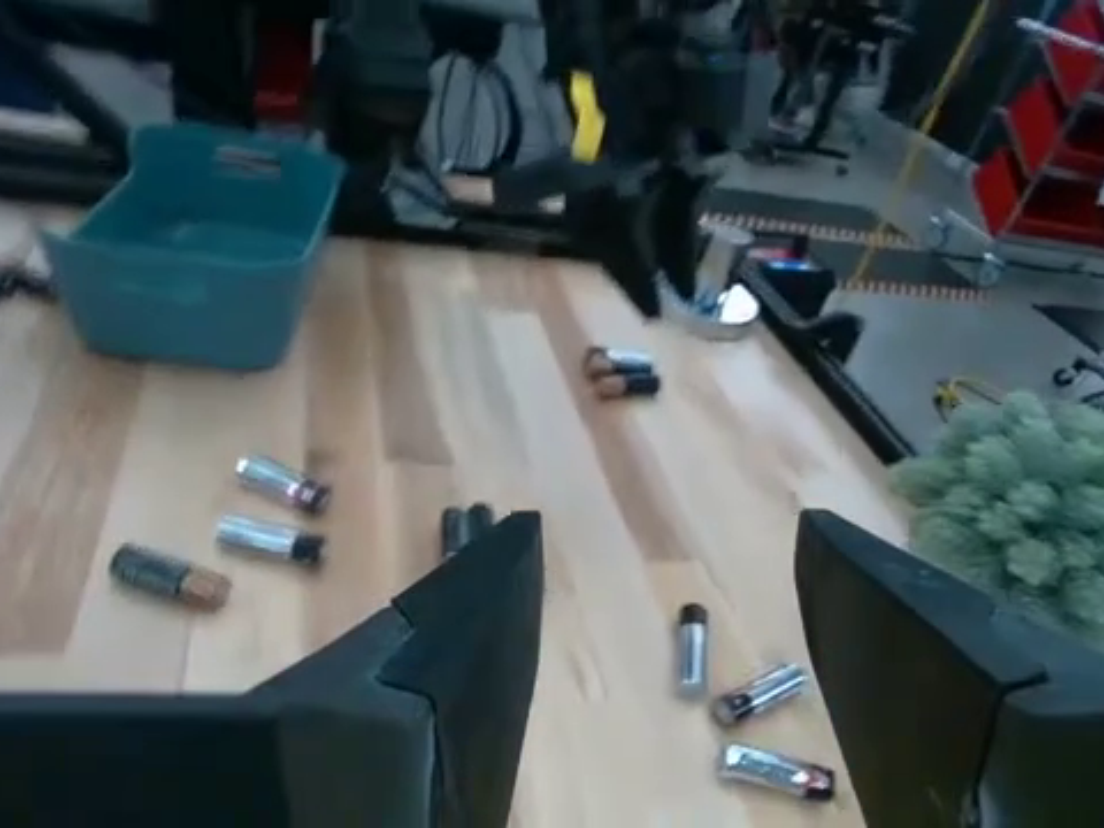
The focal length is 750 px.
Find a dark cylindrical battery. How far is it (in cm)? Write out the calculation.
Position in the image: (157, 573)
Edge pixels: (111, 559), (227, 597)
Size in pixels = sqrt((227 - 111)^2 + (597 - 559)^2) = 122 px
Physical size: about 5.1 cm
Depth = focal length * physical size / size in pixels = 750 * 5.1 / 122 = 31.4 cm
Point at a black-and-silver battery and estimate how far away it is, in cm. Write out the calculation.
Position in the image: (755, 767)
Edge pixels: (721, 758), (832, 787)
Size in pixels = sqrt((832 - 721)^2 + (787 - 758)^2) = 115 px
Physical size: about 4.9 cm
Depth = focal length * physical size / size in pixels = 750 * 4.9 / 115 = 32.0 cm
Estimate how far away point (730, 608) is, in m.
0.400
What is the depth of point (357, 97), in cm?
56.3
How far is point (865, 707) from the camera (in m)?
0.081
